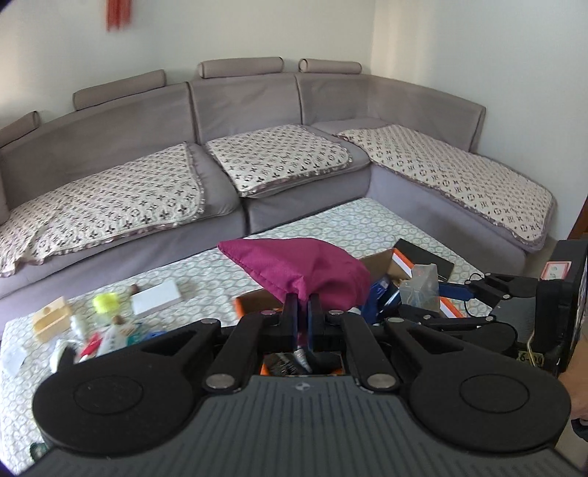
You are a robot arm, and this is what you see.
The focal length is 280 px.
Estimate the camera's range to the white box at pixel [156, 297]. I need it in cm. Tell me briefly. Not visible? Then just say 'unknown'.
The camera is 46.3 cm from the white box at pixel [156, 297].
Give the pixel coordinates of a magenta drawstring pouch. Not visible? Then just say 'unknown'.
[305, 268]
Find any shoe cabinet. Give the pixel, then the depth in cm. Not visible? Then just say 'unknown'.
unknown
